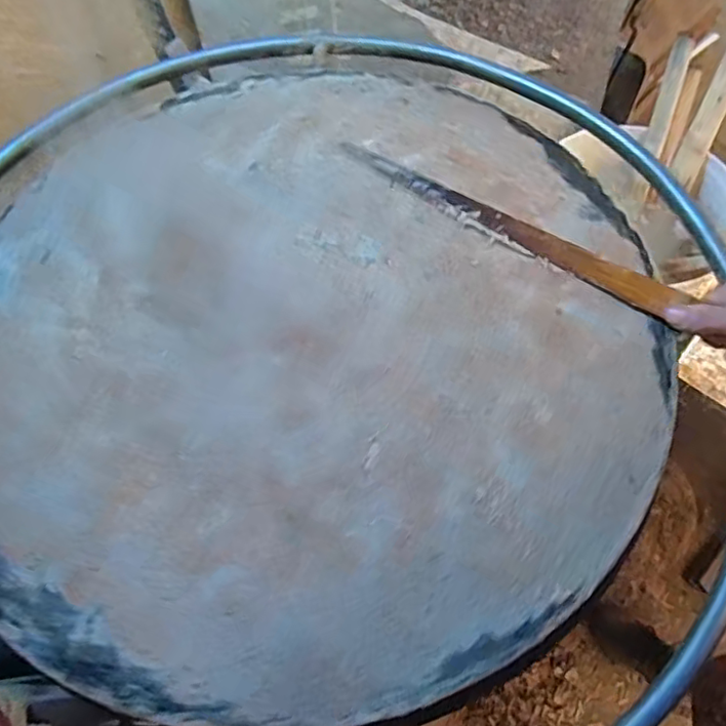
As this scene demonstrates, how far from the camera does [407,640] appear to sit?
1.275 feet

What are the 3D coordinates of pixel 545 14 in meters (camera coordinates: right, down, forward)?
(0.259, -0.485, 0.891)

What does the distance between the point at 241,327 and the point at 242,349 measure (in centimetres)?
2.2

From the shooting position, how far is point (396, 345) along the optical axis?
501mm

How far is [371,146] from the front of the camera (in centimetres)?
62.2

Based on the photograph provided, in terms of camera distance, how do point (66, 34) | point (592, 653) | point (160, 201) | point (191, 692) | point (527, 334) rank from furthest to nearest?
point (592, 653)
point (66, 34)
point (160, 201)
point (527, 334)
point (191, 692)

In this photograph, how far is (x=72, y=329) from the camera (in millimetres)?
534

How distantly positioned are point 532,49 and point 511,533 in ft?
2.574

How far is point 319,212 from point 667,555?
81.6cm

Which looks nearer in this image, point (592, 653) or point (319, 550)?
point (319, 550)

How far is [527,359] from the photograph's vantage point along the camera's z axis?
489 mm

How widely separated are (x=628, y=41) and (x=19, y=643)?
1.226 m

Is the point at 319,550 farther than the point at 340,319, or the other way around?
the point at 340,319

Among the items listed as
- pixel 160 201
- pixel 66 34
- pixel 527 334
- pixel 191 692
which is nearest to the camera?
pixel 191 692

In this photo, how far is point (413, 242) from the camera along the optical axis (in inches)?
21.93

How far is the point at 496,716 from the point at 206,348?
98.1 centimetres

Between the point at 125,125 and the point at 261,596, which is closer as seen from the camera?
the point at 261,596

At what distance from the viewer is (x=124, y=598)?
412mm

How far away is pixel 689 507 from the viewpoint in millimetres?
1031

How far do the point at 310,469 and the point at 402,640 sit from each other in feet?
0.466

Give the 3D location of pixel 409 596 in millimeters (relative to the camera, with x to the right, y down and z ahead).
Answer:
(34, 167, 403)

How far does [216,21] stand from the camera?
2.811 ft

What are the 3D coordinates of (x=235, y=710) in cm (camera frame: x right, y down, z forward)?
(-8.4, 23.1, 36.8)
